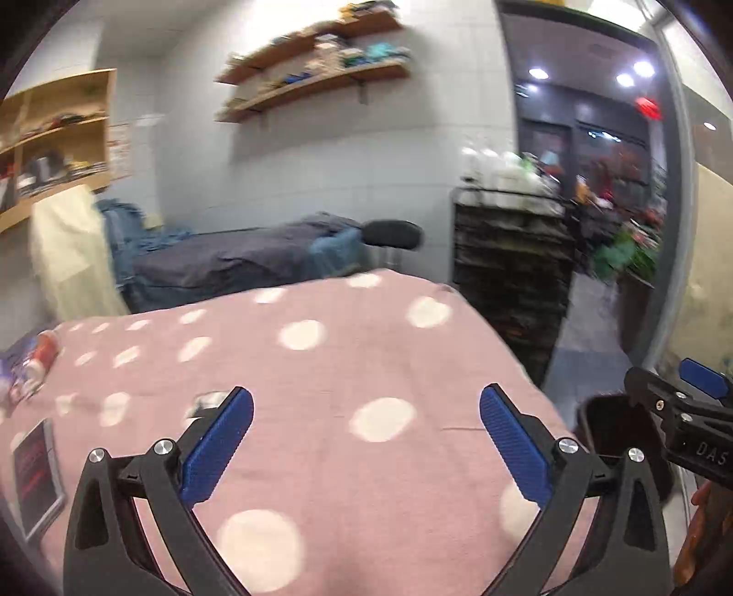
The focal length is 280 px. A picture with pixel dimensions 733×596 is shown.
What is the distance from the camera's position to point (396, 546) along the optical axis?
132mm

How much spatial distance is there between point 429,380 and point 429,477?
0.442 ft

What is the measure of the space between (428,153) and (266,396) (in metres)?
1.27

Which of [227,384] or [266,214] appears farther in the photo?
[266,214]

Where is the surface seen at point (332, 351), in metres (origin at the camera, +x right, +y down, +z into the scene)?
(-0.048, 0.059, 0.378)

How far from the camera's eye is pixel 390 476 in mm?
195

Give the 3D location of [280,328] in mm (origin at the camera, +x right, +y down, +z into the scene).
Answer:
(-142, 31, 440)

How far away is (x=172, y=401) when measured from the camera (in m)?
0.29

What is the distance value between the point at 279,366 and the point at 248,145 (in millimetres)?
1774

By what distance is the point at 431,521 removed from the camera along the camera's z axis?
14.4cm

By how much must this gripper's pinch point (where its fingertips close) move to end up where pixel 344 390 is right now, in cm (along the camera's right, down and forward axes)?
(-2.6, 5.9, 18.3)

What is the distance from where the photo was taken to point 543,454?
0.06 m

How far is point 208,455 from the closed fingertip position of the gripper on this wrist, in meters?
0.08

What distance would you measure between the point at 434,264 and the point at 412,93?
0.89 meters

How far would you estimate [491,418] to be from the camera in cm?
10.0

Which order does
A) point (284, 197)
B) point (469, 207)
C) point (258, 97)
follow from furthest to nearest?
point (284, 197) → point (258, 97) → point (469, 207)

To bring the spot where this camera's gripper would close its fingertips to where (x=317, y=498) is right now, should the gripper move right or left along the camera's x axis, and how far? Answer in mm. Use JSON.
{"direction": "left", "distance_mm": 38}

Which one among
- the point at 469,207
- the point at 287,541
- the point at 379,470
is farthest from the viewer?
the point at 469,207

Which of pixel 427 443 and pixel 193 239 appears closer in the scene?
pixel 427 443

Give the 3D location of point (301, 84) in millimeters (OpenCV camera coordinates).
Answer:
(-333, -1126, 1054)

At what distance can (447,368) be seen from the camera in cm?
31.3

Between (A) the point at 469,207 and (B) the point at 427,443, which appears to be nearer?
(B) the point at 427,443

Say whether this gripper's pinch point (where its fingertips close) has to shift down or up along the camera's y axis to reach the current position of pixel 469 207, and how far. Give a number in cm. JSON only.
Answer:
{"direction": "up", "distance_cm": 39.3}

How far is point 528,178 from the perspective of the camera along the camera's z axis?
0.82 m

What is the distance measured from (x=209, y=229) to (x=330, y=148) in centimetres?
127.9

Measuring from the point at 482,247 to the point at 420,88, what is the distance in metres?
0.84

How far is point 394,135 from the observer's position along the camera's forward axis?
3.885 feet
